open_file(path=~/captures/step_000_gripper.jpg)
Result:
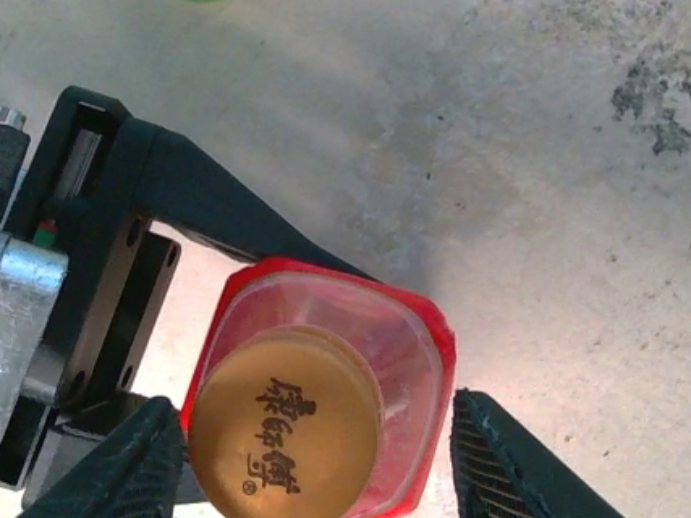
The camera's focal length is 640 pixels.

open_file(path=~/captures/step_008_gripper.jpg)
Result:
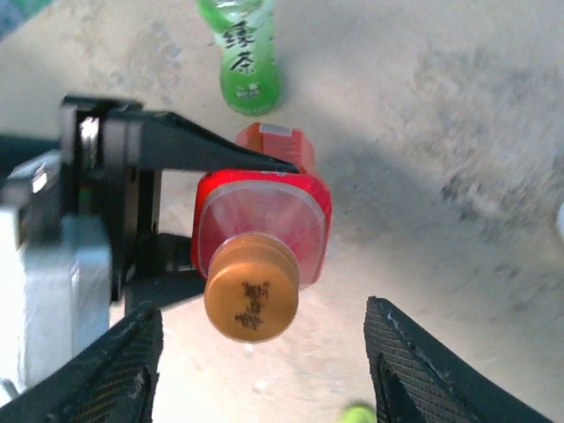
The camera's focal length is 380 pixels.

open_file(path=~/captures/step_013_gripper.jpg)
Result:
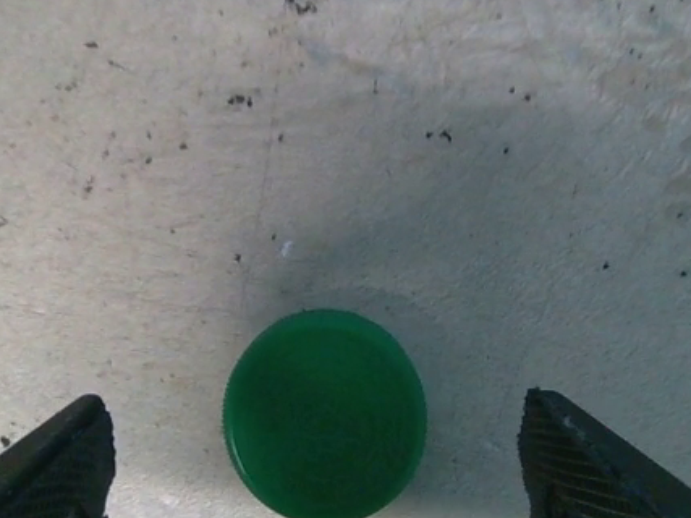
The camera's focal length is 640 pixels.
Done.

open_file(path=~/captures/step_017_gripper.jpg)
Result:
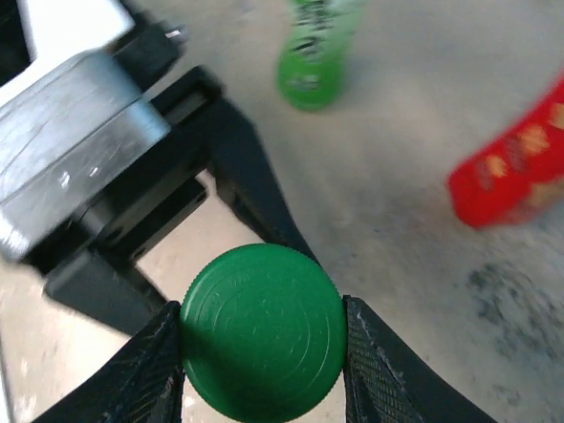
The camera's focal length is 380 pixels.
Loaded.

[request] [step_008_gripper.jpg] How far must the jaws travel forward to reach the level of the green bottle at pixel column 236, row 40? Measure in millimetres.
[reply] 281
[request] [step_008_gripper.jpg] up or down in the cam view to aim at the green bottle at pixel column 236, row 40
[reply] up
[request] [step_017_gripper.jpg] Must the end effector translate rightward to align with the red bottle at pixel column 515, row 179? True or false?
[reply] true
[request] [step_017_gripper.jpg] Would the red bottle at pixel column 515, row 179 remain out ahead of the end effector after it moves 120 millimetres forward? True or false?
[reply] true
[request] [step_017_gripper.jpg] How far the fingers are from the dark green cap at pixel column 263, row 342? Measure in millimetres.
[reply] 14
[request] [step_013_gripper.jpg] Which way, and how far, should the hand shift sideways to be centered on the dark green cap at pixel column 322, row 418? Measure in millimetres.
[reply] 1 to the right
